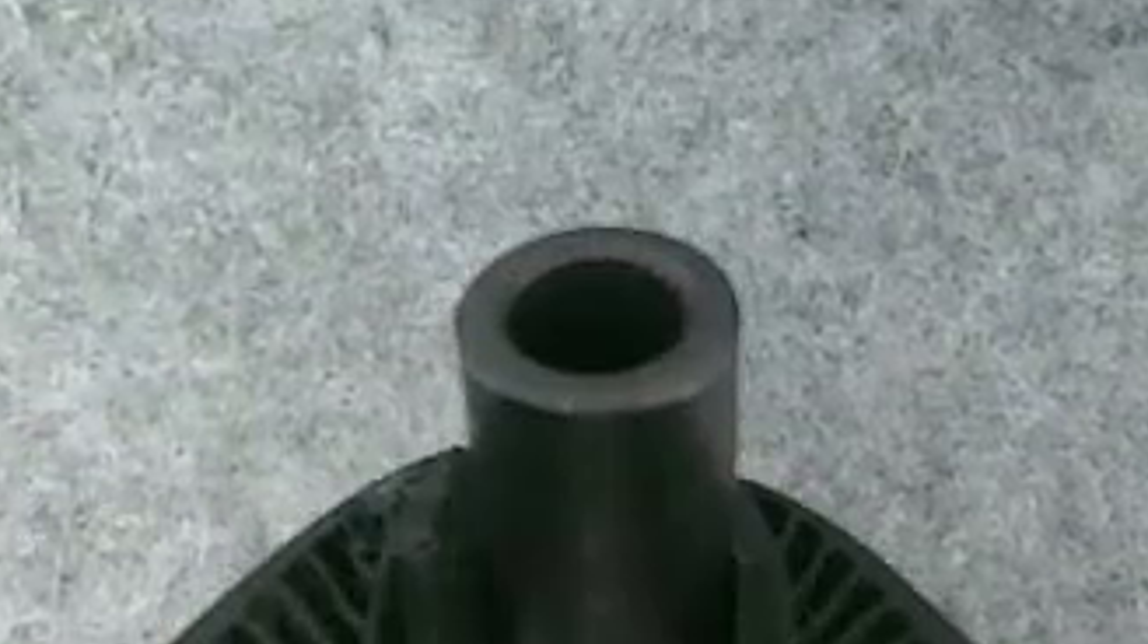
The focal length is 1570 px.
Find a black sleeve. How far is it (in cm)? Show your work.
Pixel: (593, 470)
Edges: (477, 488), (740, 488)
Size in pixels = 740 - 477 = 263 px
True size ≈ 2.0 cm
Distance = focal length × true size / size in pixels = 1570 × 2.0 / 263 = 11.9 cm
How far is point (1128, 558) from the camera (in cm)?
25.7
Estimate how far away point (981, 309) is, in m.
0.25
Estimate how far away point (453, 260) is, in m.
0.25
